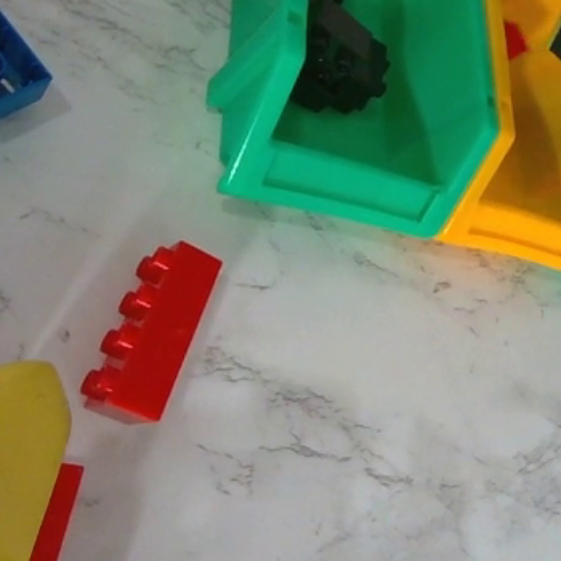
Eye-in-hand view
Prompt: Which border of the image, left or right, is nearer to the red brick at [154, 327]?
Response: left

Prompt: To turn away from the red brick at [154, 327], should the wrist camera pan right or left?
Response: right

